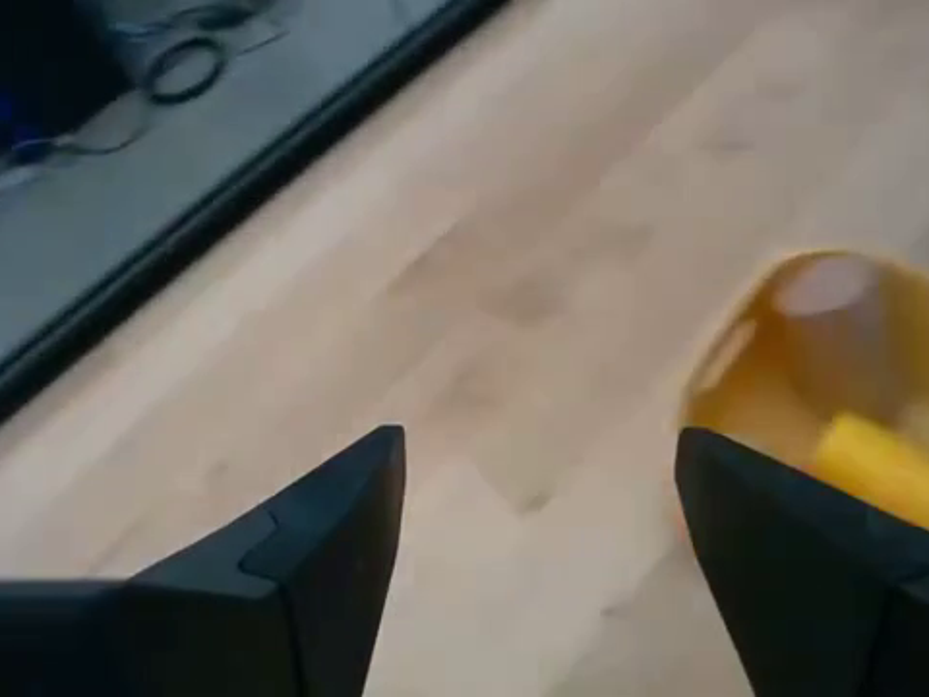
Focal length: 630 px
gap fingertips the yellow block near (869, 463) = 0.16m
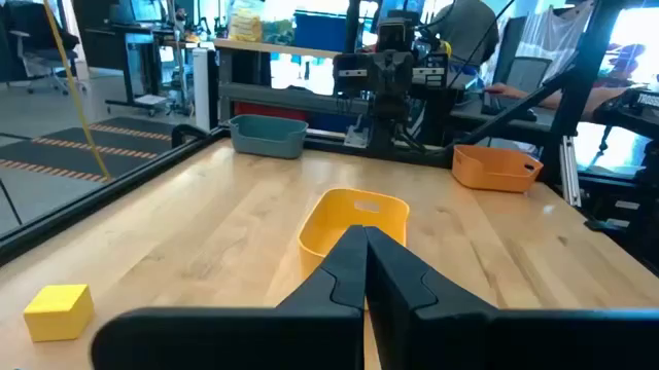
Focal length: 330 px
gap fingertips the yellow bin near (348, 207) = 0.32m
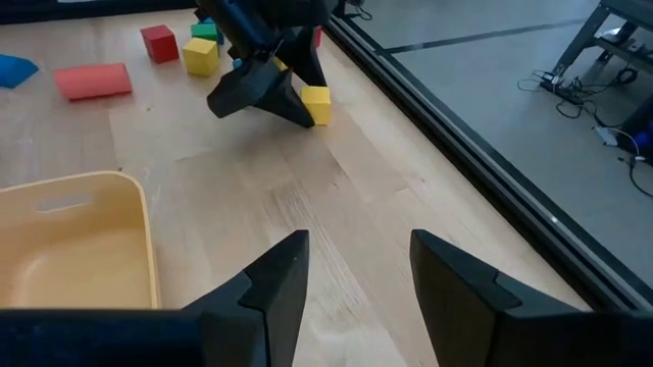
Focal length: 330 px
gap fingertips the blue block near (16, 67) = 0.43m
